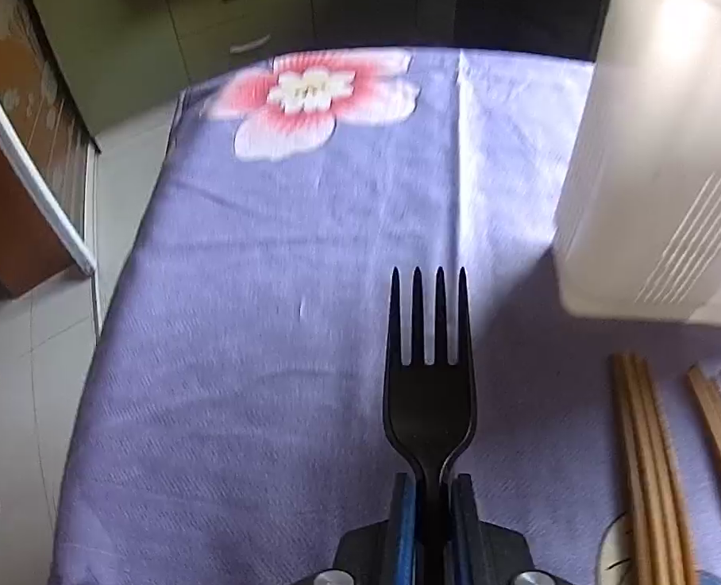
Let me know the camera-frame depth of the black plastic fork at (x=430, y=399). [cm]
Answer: I'd say 13.1 cm.
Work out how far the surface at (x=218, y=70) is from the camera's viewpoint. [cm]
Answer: Roughly 161.8 cm.
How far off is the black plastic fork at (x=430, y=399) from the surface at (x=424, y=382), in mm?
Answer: ~5 mm
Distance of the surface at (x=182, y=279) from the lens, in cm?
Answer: 24.8 cm or so.
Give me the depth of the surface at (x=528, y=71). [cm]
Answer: Maybe 34.8 cm.
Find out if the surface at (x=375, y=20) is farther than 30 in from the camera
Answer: yes
